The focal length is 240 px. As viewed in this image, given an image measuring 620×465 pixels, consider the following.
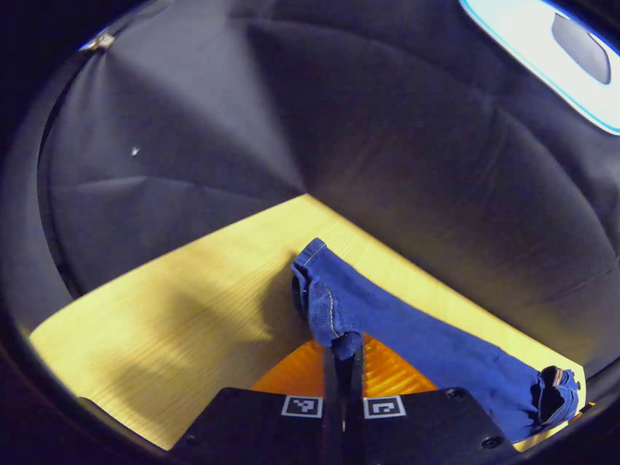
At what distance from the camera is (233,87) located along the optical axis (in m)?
0.267

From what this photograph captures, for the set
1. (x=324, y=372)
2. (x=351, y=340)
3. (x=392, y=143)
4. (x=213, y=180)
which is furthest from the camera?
(x=213, y=180)

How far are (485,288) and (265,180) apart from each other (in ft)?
1.422

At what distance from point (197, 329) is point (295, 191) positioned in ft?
1.031

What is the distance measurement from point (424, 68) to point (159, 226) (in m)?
0.478

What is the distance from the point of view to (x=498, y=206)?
213 millimetres

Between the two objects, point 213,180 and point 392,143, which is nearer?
point 392,143

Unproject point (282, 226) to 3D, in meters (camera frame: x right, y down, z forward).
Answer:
(-0.038, -0.010, 0.324)

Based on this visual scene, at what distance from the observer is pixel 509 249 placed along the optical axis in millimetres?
235

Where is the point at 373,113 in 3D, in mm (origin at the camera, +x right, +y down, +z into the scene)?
(72, -164, 243)

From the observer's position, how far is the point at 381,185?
31.2 centimetres

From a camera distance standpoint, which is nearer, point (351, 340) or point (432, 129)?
point (351, 340)

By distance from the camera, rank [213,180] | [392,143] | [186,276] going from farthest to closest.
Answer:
[213,180]
[392,143]
[186,276]

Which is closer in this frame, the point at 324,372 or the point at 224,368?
the point at 324,372

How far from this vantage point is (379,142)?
0.267m

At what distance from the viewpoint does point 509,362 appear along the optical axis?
7.66 inches

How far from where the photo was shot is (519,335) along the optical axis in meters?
0.290

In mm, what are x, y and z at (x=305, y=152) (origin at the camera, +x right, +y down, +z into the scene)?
(-9, -142, 347)

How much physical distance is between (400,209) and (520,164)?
0.614ft

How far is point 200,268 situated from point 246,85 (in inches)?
11.32

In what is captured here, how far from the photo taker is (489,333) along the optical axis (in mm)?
277

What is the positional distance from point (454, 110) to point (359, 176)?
0.567ft

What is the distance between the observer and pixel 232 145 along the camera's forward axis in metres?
0.331
